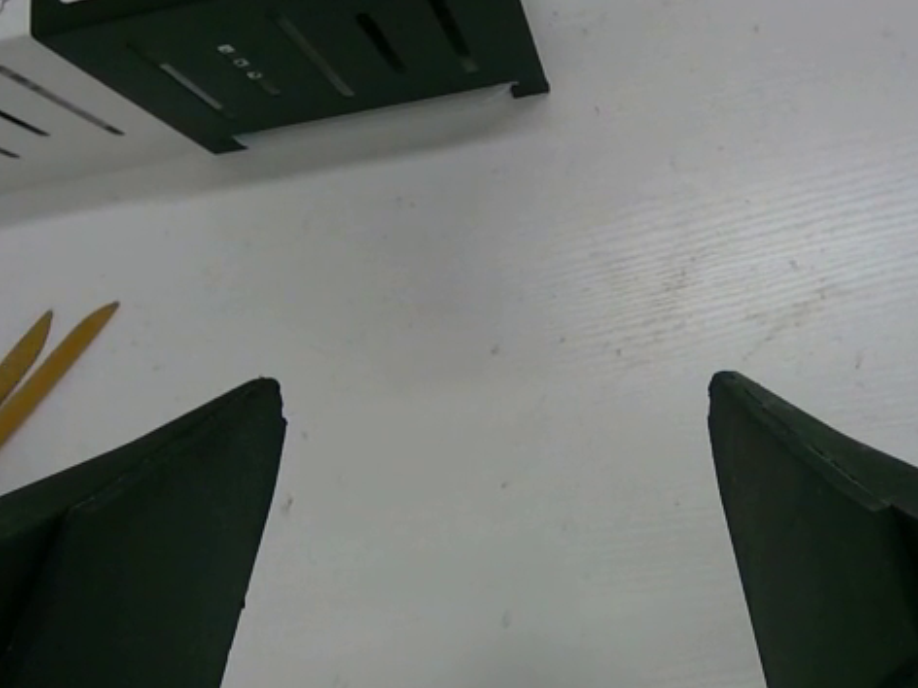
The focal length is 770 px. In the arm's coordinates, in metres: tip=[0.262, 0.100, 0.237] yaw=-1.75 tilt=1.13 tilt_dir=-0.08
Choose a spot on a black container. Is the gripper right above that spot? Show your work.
Black container: pixel (347, 4)
Going straight down, the gripper lands at: (604, 445)
Offset right in the image: about -0.083 m
Offset up in the image: about 0.164 m
Image right, in the arm's axes = (cos(yaw), sin(yaw)) = (cos(-1.75), sin(-1.75)) = (-0.178, -0.984)
Image up, in the arm's axes = (-sin(yaw), cos(yaw)) = (0.984, -0.178)
Move = offset right * image right + offset up * image up = -0.083 * (-0.178, -0.984) + 0.164 * (0.984, -0.178) = (0.176, 0.052) m
New position = tip + move = (0.262, 0.100) + (0.176, 0.052) = (0.438, 0.152) m
Distance to move = sqrt(0.176^2 + 0.052^2) = 0.184 m
Lined up (within 0.02 m)? 0.184 >= 0.02, so no
